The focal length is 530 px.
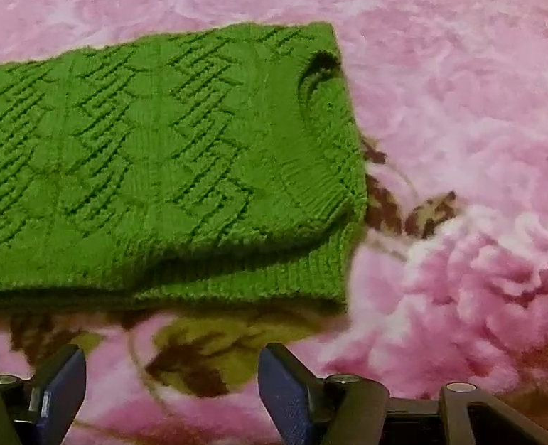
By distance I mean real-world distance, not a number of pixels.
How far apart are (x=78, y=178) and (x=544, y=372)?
0.289 metres

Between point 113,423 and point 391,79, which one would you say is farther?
point 391,79

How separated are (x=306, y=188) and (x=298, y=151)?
33mm

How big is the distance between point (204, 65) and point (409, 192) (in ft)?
0.589

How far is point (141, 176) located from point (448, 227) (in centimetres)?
18.1

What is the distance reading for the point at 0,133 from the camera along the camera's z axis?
0.348 metres

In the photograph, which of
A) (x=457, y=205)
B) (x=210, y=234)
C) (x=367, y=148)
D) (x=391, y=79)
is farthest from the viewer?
(x=391, y=79)

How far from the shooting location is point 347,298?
0.885ft

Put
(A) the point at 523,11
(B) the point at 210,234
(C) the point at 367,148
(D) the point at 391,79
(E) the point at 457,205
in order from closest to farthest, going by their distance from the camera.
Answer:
(B) the point at 210,234 → (E) the point at 457,205 → (C) the point at 367,148 → (D) the point at 391,79 → (A) the point at 523,11

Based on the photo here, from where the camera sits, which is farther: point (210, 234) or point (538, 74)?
point (538, 74)

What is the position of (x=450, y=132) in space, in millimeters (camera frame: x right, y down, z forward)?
(128, -63, 362)

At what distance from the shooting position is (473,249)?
0.287 meters

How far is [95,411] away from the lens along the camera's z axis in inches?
9.27

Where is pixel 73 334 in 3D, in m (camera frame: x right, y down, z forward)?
(-0.104, 0.059, 0.260)

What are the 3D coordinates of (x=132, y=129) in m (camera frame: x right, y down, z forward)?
(-0.092, -0.062, 0.337)

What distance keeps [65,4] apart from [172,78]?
344 millimetres

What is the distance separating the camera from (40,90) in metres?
0.378

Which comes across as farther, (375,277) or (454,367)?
(375,277)

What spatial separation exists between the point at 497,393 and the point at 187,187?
0.655 feet

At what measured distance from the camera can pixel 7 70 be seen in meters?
0.402

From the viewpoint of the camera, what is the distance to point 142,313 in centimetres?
26.7

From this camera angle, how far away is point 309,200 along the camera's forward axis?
28.3 cm

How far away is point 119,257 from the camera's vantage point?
258 millimetres
